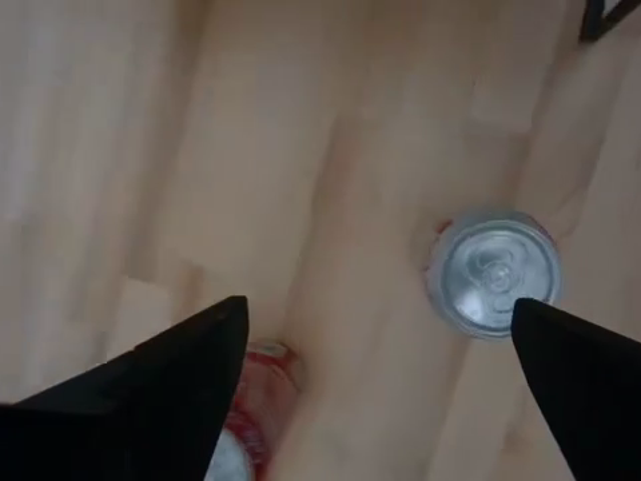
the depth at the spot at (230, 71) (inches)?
I'd estimate 12.8 in.

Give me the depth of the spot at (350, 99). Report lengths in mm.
The camera is 311 mm from the spot at (350, 99).

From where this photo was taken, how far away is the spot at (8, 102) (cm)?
The depth is 35.7 cm.

